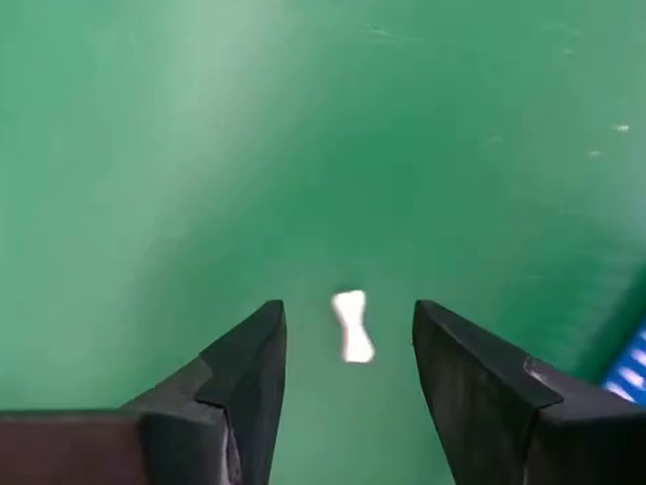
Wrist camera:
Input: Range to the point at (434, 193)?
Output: 14.5 cm
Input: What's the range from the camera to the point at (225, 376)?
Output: 6.7 cm
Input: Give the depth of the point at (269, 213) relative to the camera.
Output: 14.1 cm
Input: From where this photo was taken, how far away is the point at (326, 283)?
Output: 14.9 cm
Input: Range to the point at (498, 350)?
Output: 7.7 cm
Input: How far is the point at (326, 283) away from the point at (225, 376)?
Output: 8.3 cm
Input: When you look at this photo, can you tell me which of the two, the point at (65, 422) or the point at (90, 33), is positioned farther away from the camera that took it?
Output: The point at (90, 33)
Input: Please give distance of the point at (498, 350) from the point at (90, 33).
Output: 13.2 cm
